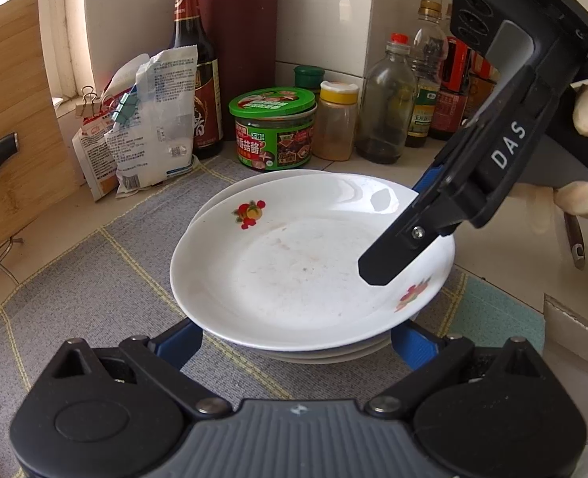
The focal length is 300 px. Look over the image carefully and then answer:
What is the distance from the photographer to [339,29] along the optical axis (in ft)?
1.029

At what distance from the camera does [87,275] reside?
22.2 centimetres

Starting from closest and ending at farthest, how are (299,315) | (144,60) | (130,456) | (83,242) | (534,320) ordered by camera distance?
(130,456), (299,315), (534,320), (83,242), (144,60)

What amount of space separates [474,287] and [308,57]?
0.362 metres

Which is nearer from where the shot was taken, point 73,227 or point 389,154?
point 73,227

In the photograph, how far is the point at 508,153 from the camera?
2.96 inches

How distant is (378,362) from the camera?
18.0cm

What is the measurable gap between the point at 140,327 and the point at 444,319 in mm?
233

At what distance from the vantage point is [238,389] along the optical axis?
165mm

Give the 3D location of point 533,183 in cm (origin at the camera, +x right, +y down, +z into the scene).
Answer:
(13.4, -3.2, 12.4)

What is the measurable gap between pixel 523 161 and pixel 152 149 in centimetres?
32.6

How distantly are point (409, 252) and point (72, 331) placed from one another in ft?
0.804

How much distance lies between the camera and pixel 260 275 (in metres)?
0.184

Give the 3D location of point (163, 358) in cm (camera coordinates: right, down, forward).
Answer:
(-4.8, 4.3, 9.5)

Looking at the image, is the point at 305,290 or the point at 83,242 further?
the point at 83,242

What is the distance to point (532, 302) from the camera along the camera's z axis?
21.6 centimetres

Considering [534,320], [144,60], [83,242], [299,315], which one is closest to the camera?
[299,315]

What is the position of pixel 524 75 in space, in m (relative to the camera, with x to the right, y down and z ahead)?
(0.088, -0.064, 0.074)

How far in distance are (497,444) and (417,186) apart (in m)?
0.190

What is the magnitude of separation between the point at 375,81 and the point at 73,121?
1.226 feet

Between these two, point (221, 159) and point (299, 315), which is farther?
point (221, 159)

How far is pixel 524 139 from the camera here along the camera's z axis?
7.4 cm

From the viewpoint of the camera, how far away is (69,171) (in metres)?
0.221
